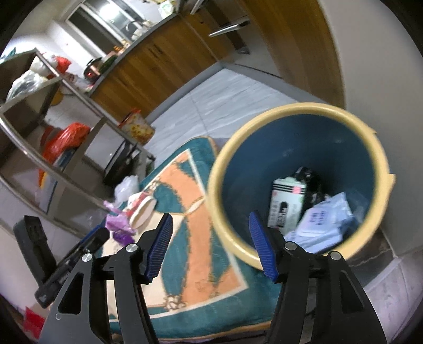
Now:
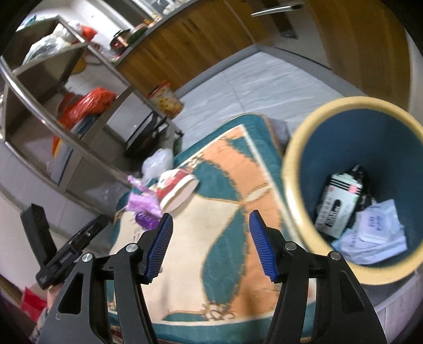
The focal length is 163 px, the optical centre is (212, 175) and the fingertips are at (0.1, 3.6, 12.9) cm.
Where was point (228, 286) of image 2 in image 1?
[179, 281]
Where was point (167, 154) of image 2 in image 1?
[132, 181]
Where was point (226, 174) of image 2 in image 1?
[175, 192]
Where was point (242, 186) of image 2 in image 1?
[185, 201]
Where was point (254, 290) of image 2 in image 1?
[196, 281]
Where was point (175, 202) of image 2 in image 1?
[141, 219]
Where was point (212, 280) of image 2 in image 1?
[168, 277]
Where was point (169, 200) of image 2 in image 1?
[135, 218]
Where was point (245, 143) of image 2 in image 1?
[189, 165]
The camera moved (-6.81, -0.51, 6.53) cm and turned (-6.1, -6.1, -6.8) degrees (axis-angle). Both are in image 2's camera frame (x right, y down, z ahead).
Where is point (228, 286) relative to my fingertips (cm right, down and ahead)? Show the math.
Match in image 1: (179, 281)
Lens distortion: too large to triangulate
Depth ~ 17.3 cm
Right of the camera ~ 2.2 cm
Down from the camera ~ 14.4 cm
From the fingertips = (right, down, depth) - fingertips = (2.2, 14.4, 17.3) - (0.1, 3.6, 12.9) = (2.1, 10.8, 4.4) cm
Between the fingers? no
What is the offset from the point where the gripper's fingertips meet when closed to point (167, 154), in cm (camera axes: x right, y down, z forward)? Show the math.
Match in image 1: (132, 181)
Lens distortion: too large to triangulate
Depth ~ 35.8 cm
Right of the camera = (x - centre x) * depth / focal length = (167 - 212) * 35.8 / 163 = -9.9 cm
Down from the camera = (y - centre y) * depth / focal length = (154 - 175) * 35.8 / 163 = -4.6 cm
From the fingertips = (right, down, depth) - fingertips = (-9.9, -4.6, 35.8) - (0.1, 3.6, 12.9) = (-10.0, -8.2, 22.9) cm
Between the fingers? no
